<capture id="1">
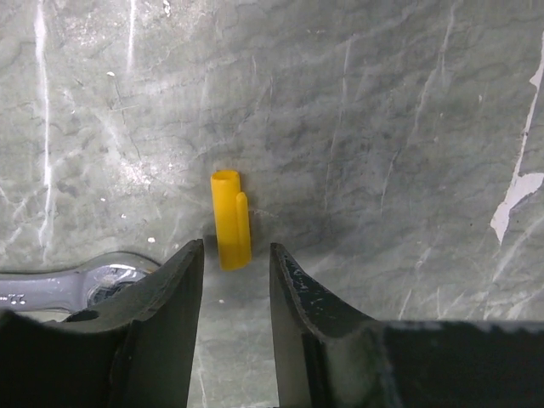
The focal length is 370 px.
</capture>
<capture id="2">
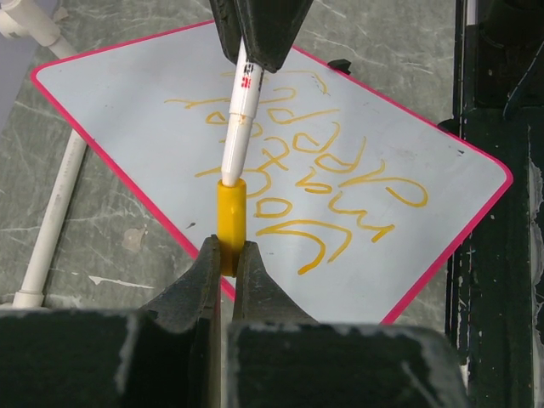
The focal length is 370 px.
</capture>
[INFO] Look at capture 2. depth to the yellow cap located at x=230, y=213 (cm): 13.4
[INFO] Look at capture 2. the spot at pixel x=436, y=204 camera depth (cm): 31.9
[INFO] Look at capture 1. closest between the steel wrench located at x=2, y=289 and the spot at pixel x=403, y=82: spot at pixel x=403, y=82
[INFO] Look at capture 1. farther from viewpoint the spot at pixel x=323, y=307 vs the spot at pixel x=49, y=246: spot at pixel x=49, y=246
